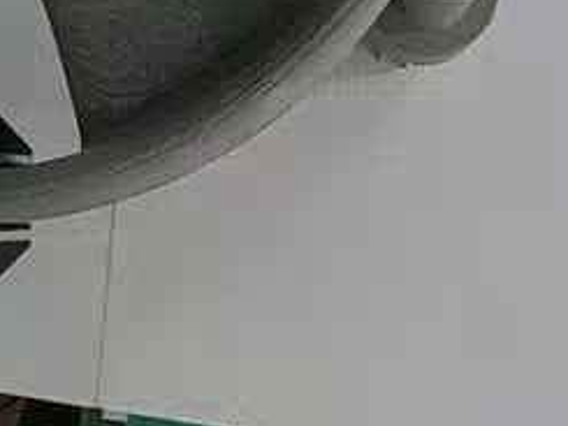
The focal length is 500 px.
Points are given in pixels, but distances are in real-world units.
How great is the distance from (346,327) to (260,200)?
10.8 cm

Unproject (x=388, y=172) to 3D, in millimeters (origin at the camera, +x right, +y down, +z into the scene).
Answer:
(71, -28, 356)

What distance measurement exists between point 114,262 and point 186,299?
6.0 cm

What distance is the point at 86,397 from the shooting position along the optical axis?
36.7 centimetres

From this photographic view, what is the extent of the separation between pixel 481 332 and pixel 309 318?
0.116 m

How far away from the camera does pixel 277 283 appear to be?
1.184ft

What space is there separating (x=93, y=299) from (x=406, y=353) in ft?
0.750

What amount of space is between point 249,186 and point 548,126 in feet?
0.675

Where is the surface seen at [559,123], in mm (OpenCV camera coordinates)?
(184, -60, 352)

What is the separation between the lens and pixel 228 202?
360 mm

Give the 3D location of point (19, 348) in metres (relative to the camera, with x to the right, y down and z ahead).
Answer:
(-0.202, 0.104, 0.366)

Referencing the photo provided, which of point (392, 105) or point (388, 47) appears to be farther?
point (392, 105)

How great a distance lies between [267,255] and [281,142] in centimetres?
8.2

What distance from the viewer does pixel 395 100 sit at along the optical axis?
13.96 inches

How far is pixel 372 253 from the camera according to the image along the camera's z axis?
35.8 centimetres

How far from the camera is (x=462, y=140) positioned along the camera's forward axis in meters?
0.354

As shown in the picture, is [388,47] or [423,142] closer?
[388,47]

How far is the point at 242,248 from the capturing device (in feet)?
1.183

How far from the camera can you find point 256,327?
0.362 metres

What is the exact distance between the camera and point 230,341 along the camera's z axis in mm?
363

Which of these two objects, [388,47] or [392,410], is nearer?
[388,47]
